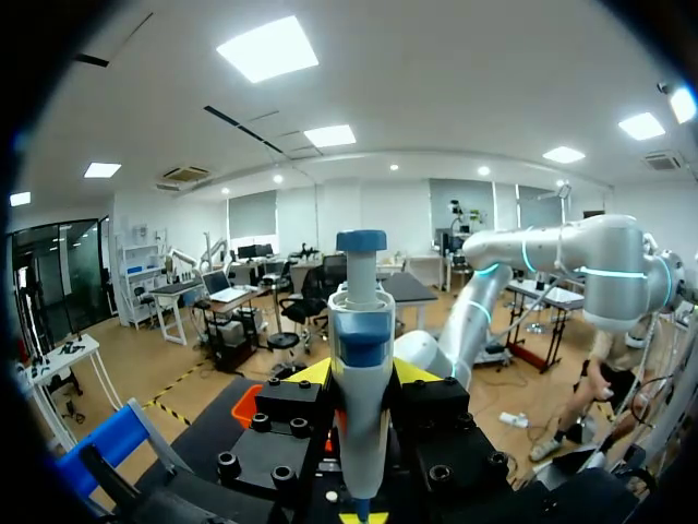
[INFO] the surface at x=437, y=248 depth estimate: 5.02 meters.
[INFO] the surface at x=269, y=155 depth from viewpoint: 3.15 meters.
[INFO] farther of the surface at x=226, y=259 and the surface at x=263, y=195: The surface at x=263, y=195.
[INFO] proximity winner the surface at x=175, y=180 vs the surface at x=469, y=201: The surface at x=175, y=180.
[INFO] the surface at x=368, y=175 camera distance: 4.69 meters.
